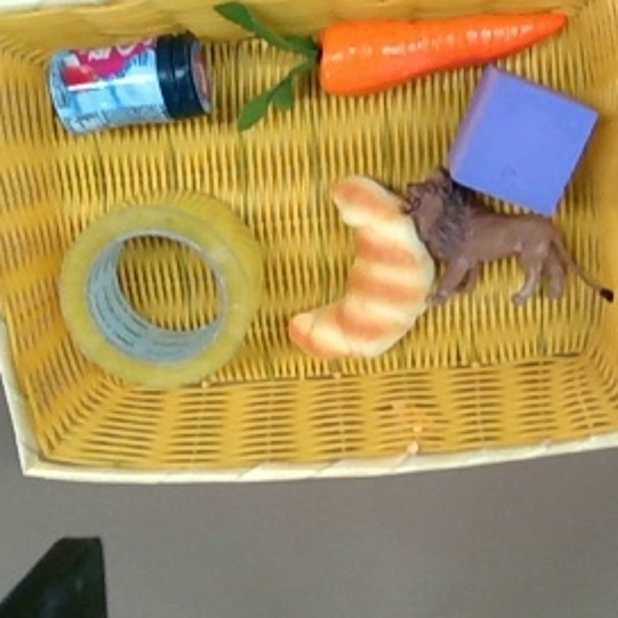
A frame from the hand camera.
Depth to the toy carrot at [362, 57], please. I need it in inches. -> Depth: 19.1 in.
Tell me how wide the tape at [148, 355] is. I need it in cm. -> My estimate is 11.5 cm.
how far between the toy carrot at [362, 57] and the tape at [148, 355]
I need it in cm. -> Close to 21.7 cm.
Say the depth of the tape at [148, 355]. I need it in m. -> I'd say 0.524 m.
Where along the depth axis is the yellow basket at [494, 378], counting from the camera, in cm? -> Maybe 55.8 cm.
